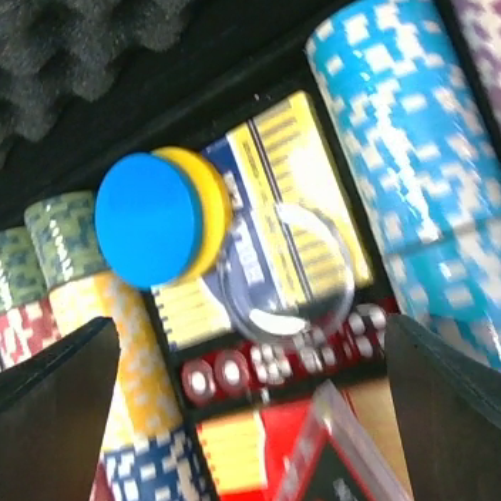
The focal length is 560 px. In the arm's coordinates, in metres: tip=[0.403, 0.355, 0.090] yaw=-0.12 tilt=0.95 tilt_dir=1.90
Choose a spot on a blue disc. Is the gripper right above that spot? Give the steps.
Blue disc: at (148, 207)
Spot straight below the gripper: (322, 309)
Offset right in the image ≈ -0.064 m
Offset up in the image ≈ 0.036 m
Image right, in the arm's axes = (cos(yaw), sin(yaw)) = (cos(-0.12), sin(-0.12)) = (0.993, -0.120)
Image up, in the arm's axes = (-sin(yaw), cos(yaw)) = (0.120, 0.993)
Move = offset right * image right + offset up * image up = -0.064 * (0.993, -0.120) + 0.036 * (0.120, 0.993) = (-0.059, 0.043) m
Goal = tip + move = (0.403, 0.355) + (-0.059, 0.043) = (0.344, 0.398) m
Length of the move = sqrt((-0.059)^2 + 0.043^2) = 0.073 m
Lined up (within 0.02 m)? 0.073 >= 0.02, so no
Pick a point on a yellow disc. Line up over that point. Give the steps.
Yellow disc: at (208, 182)
Spot straight below the gripper: (322, 309)
Offset right in the image ≈ -0.040 m
Offset up in the image ≈ 0.043 m
Image right, in the arm's axes = (cos(yaw), sin(yaw)) = (cos(-0.12), sin(-0.12)) = (0.993, -0.120)
Image up, in the arm's axes = (-sin(yaw), cos(yaw)) = (0.120, 0.993)
Move = offset right * image right + offset up * image up = -0.040 * (0.993, -0.120) + 0.043 * (0.120, 0.993) = (-0.035, 0.047) m
Goal = tip + move = (0.403, 0.355) + (-0.035, 0.047) = (0.368, 0.402) m
Length of the move = sqrt((-0.035)^2 + 0.047^2) = 0.059 m
Already lined up (within 0.02 m)? 0.059 >= 0.02, so no
